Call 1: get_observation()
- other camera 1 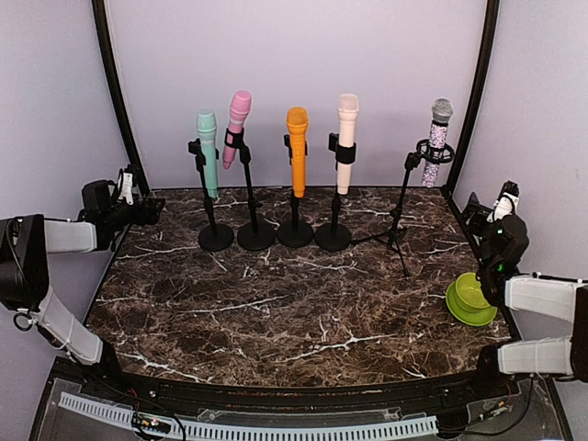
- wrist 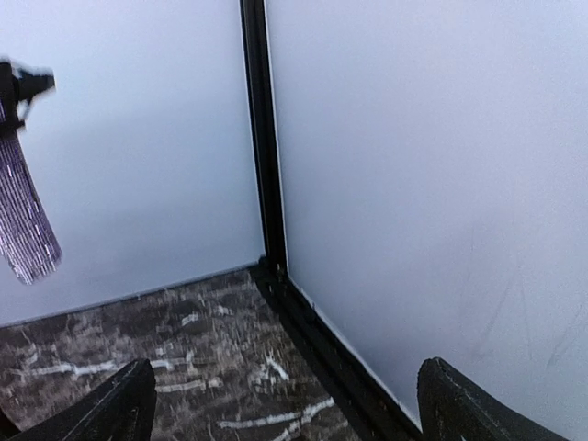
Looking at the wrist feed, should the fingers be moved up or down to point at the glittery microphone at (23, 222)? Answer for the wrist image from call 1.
Looks like up.
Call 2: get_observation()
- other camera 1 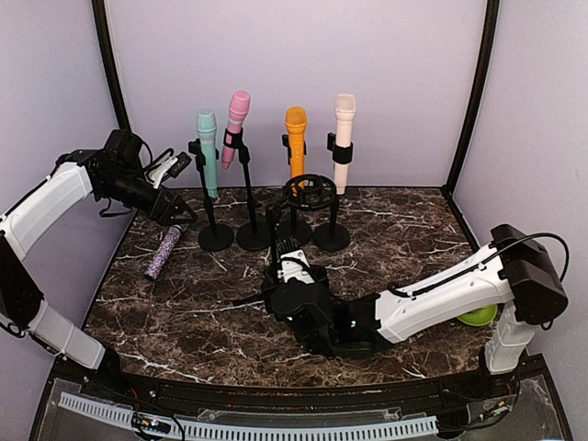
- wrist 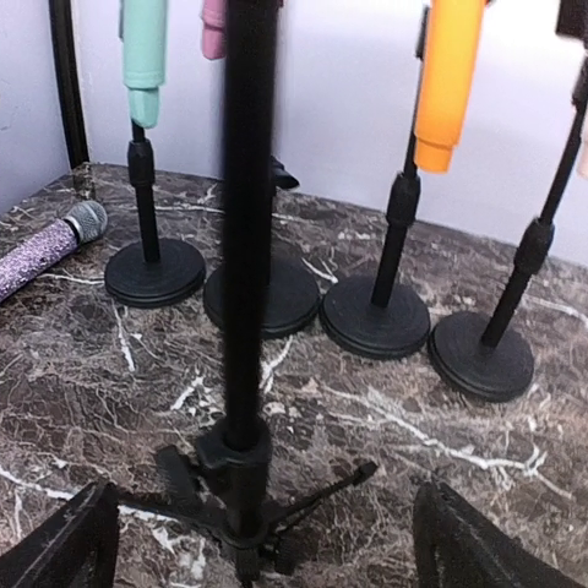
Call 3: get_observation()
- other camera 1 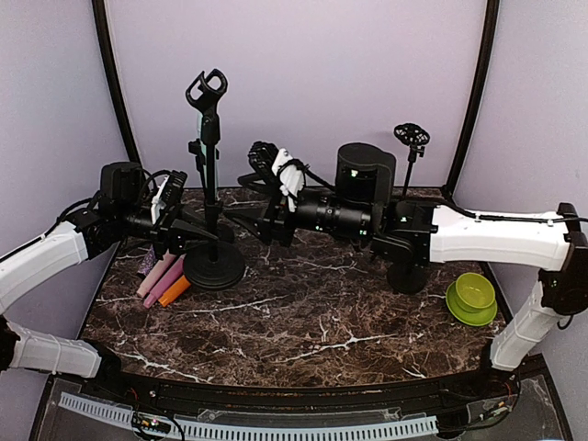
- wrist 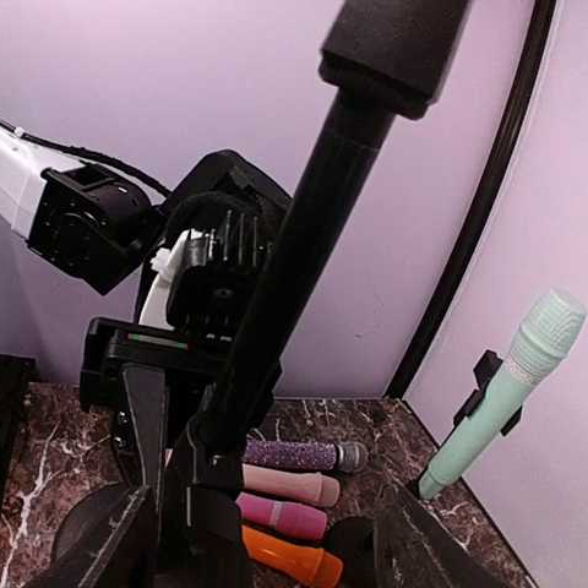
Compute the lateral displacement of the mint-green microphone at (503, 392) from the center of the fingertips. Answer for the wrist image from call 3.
About 0.184 meters to the right, I think.
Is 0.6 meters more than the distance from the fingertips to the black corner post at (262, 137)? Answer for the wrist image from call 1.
yes
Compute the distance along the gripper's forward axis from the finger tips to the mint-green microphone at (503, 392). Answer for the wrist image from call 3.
Something like 0.161 meters.
